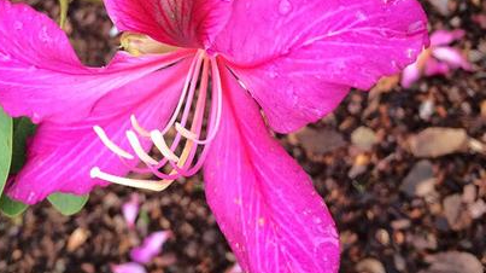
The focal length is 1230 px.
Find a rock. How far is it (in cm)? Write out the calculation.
Pixel: (438, 141)
Edge pixels: (408, 144), (467, 138)
Apparent size = sqrt((467 - 408)^2 + (144 - 138)^2) = 59 px
True size ≈ 2.5 cm
Distance = focal length * true size / apparent size = 1230 * 2.5 / 59 = 52.1 cm
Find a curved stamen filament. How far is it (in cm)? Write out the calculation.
Pixel: (180, 134)
Edge pixels: (127, 184), (220, 76)
Apparent size = sqrt((220 - 127)^2 + (184 - 76)^2) = 143 px
True size ≈ 3.6 cm
Distance = focal length * true size / apparent size = 1230 * 3.6 / 143 = 31.0 cm
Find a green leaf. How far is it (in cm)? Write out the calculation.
Pixel: (17, 163)
Edge pixels: (10, 216), (24, 117)
Apparent size = sqrt((24 - 10)^2 + (216 - 117)^2) = 100 px
True size ≈ 2.8 cm
Distance = focal length * true size / apparent size = 1230 * 2.8 / 100 = 34.4 cm
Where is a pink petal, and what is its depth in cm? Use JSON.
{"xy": [273, 219], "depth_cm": 29.9}
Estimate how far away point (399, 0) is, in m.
0.275
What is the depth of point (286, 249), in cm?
29.5
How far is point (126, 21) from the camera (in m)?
0.298
